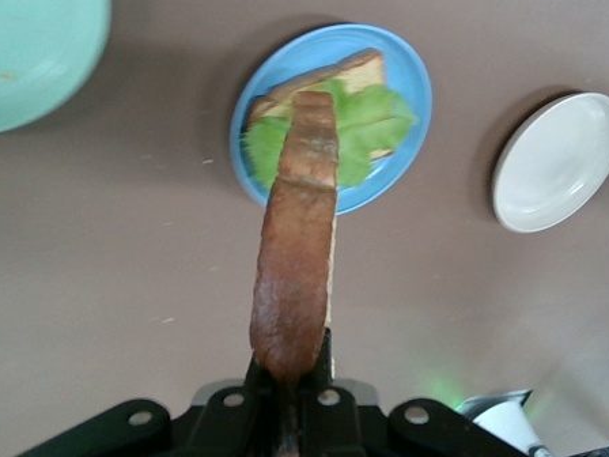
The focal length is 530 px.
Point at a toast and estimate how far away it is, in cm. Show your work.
Location: (299, 241)
Endpoints: (261, 232), (333, 239)
Size in pixels = √((333 - 261)² + (239 - 232)²) = 72 px
Real size ≈ 1.8 cm
Depth = focal length × real size / size in pixels = 530 × 1.8 / 72 = 13.2 cm
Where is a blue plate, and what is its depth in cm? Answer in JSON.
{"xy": [407, 94], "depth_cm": 52.4}
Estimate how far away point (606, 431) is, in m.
1.348
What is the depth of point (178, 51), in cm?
42.2
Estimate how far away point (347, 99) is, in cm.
48.1
